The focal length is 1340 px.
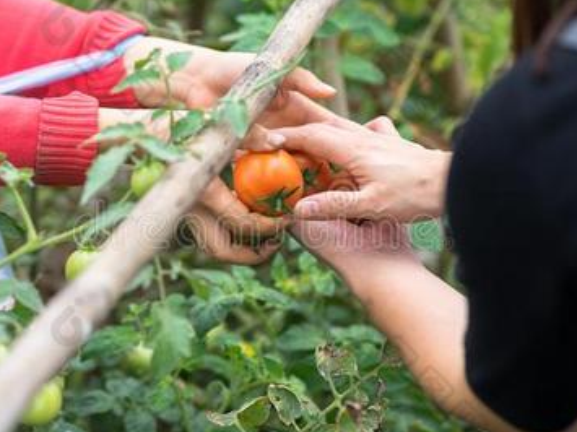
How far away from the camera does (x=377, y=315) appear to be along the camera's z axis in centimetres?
120

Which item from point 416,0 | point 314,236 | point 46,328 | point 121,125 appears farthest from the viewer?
point 416,0

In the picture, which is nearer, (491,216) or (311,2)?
(491,216)

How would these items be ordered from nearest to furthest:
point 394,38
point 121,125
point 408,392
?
point 121,125 < point 408,392 < point 394,38

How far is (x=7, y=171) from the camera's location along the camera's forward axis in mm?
1082

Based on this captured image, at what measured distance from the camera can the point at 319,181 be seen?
133 centimetres

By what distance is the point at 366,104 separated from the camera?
232cm

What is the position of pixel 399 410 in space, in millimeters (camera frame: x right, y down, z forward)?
(131, 231, 1598)

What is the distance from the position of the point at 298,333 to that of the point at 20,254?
601 mm

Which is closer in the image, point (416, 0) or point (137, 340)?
point (137, 340)

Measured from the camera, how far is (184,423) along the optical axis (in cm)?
151

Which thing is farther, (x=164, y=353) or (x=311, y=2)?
(x=311, y=2)

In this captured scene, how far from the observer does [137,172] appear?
3.45ft

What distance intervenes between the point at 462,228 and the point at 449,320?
0.25m

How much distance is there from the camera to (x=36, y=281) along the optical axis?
1.64 metres

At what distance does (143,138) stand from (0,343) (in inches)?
7.6

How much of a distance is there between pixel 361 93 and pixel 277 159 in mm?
1119

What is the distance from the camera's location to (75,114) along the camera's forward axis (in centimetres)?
128

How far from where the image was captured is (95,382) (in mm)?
1721

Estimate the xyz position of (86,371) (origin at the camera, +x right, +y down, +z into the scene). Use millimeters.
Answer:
(-254, 196, 1688)

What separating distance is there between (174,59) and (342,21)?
72 cm

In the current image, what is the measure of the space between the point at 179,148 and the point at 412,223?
0.99ft

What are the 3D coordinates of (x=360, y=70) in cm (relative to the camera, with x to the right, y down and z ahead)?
(10, -21, 192)
